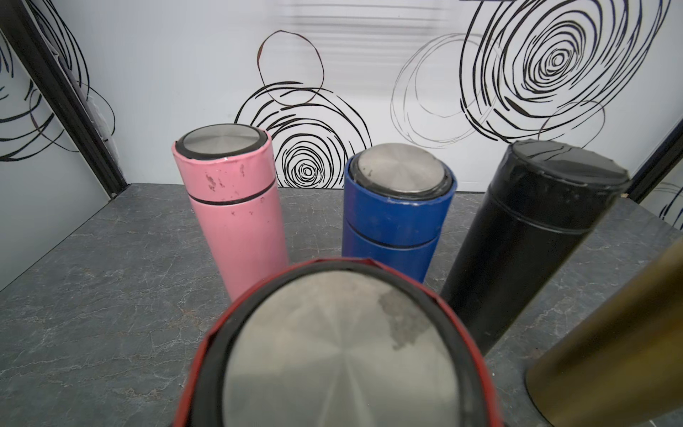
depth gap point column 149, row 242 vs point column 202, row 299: 7.5cm.
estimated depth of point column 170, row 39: 41.9cm.
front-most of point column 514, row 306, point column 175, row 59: Point column 514, row 306.
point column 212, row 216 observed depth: 16.5cm.
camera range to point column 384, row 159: 14.3cm.
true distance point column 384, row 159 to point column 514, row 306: 15.9cm.
